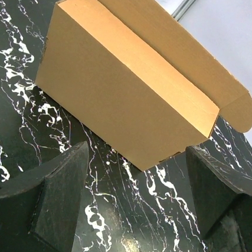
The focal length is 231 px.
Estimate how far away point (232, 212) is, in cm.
7.8
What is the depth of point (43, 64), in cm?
35.9
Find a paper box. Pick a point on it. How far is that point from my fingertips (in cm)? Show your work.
Where the fingertips would meet: pixel (138, 149), depth ≈ 14.9 cm
Paper box: pixel (117, 88), depth ≈ 32.2 cm
Forward = object depth − fingertip depth = 32.2 − 14.9 = 17.3 cm
Right of the fingertips ≈ -3.2 cm
Down from the fingertips ≈ -6.3 cm
Distance = √(forward² + right² + down²) = √(17.3² + (-3.2)² + (-6.3)²) = 18.7 cm
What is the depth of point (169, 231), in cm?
41.6
